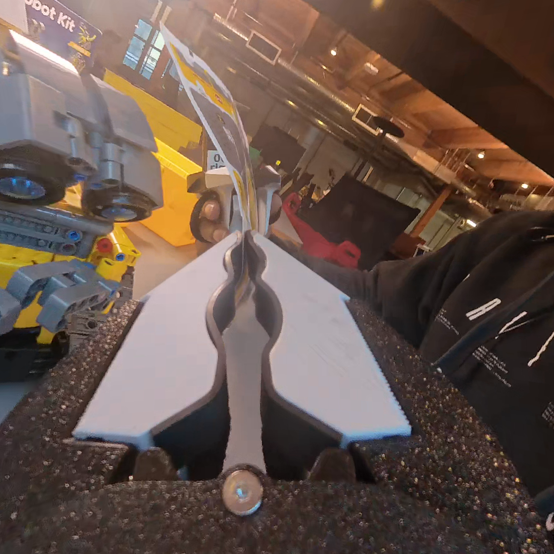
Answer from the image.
The range from the camera to the spot at column 388, row 411 is 71 mm.
Between the spot at column 460, row 37 and the spot at column 429, row 342, the one closer to the camera is the spot at column 429, row 342.
Taking depth into account, the spot at column 169, row 124 and the spot at column 143, row 223 are 601 mm apart.
The front-to-back separation from the spot at column 143, row 223 back to the spot at column 169, row 124 is 465 mm.
